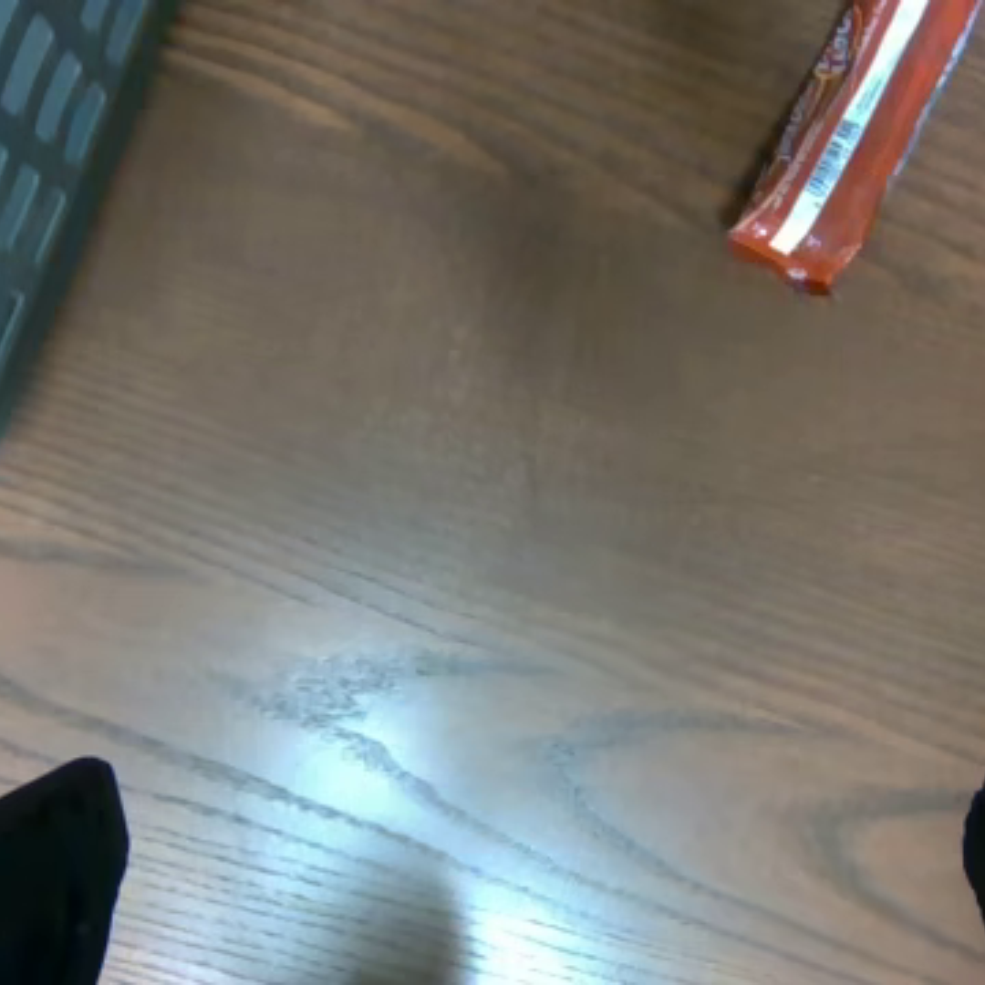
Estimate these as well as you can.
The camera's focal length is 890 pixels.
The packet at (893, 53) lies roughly 327 millimeters from the fingertips.
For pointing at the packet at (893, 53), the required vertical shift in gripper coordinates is up.
